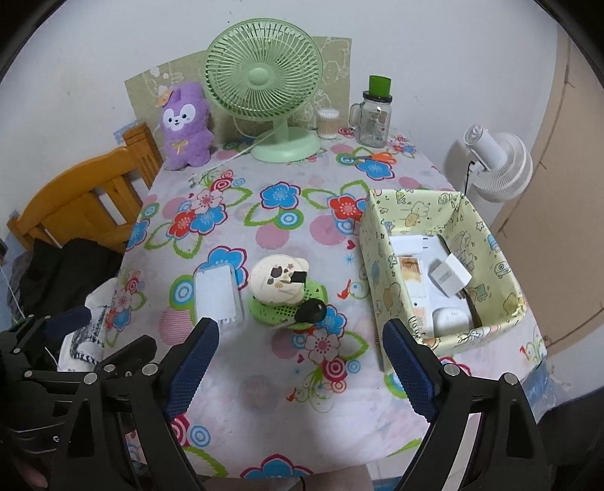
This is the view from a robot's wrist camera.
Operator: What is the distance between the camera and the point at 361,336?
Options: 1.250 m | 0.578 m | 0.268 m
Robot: 0.268 m
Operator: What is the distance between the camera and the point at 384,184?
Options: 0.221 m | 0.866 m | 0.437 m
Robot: 0.437 m
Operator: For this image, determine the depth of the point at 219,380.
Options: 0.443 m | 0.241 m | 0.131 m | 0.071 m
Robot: 0.241 m
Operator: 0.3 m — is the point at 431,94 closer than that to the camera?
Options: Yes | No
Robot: No
